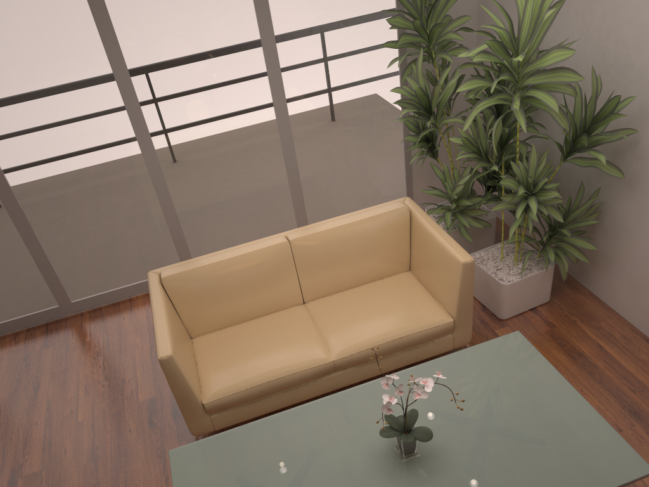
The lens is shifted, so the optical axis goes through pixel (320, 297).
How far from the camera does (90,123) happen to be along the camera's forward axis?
383 cm

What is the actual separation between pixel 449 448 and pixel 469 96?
7.35 feet

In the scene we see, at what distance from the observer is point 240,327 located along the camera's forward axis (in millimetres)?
3520

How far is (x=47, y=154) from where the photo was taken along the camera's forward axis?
3.86m

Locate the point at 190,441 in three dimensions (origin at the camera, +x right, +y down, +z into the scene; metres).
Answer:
(-0.79, 0.87, 3.38)

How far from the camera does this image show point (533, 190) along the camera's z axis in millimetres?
3139

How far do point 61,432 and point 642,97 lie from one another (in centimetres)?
395

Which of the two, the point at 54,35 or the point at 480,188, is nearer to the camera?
the point at 54,35

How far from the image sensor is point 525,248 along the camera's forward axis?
12.9 ft

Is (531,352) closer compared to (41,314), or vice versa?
(531,352)

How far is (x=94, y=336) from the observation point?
14.2ft

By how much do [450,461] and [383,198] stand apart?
9.72 feet

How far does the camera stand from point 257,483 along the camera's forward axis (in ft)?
7.94

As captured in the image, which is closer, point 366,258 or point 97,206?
point 366,258

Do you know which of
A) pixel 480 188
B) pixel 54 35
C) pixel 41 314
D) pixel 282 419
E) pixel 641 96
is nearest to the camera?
pixel 282 419

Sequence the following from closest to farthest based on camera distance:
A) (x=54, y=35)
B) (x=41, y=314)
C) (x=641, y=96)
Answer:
(x=641, y=96)
(x=54, y=35)
(x=41, y=314)

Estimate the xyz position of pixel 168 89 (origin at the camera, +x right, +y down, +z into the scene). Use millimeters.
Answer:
(-1050, -1437, 3864)

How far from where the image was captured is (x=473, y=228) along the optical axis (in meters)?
4.28

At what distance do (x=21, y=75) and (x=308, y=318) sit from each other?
238 cm

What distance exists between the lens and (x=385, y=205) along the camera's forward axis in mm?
3686

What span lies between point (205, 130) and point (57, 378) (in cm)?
208

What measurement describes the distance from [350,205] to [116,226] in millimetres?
1924

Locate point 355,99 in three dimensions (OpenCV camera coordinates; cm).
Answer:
(27, -153, 431)
